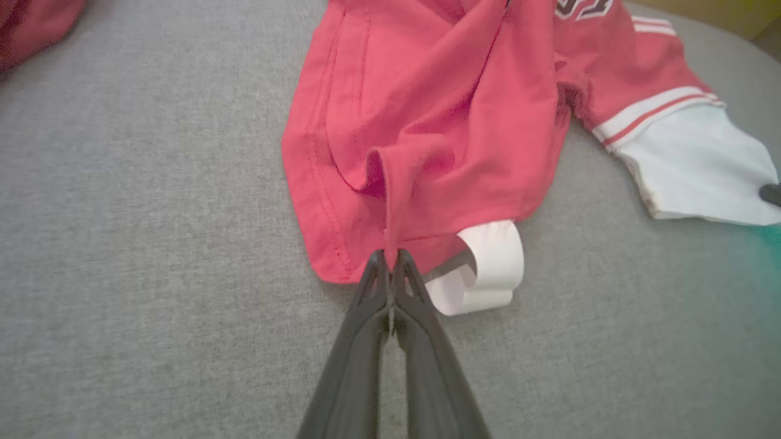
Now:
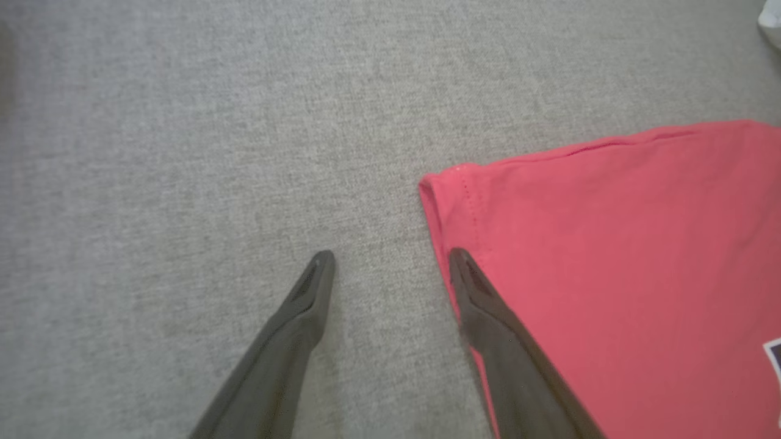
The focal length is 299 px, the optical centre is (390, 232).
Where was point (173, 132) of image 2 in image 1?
[188, 27]
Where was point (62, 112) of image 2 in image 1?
[132, 17]
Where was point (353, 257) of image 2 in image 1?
[275, 82]
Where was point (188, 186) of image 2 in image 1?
[189, 46]
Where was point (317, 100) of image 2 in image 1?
[272, 21]
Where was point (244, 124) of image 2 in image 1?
[227, 27]
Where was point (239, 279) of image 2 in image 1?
[204, 83]
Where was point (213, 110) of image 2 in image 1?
[212, 21]
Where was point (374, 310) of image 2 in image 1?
[283, 106]
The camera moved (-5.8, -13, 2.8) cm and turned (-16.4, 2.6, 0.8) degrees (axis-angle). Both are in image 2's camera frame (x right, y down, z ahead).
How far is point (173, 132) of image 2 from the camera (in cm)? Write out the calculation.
Same point in image 1: (188, 27)
Lens distortion: too large to triangulate
Depth ≈ 9.6 cm
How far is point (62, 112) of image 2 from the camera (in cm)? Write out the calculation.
Same point in image 1: (132, 17)
Lens distortion: too large to triangulate
Depth ≈ 9.0 cm
